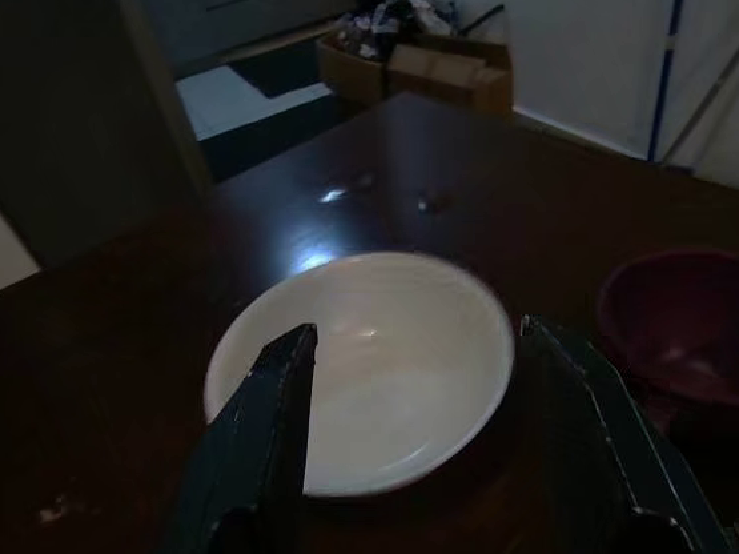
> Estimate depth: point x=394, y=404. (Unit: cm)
30.3 centimetres.
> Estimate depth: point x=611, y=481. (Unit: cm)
7.0 centimetres.
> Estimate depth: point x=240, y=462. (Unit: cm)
7.1 centimetres.
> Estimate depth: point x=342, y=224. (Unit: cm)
45.9 centimetres.
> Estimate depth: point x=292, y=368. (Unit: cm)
9.1 centimetres.
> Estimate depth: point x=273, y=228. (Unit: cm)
47.0 centimetres.
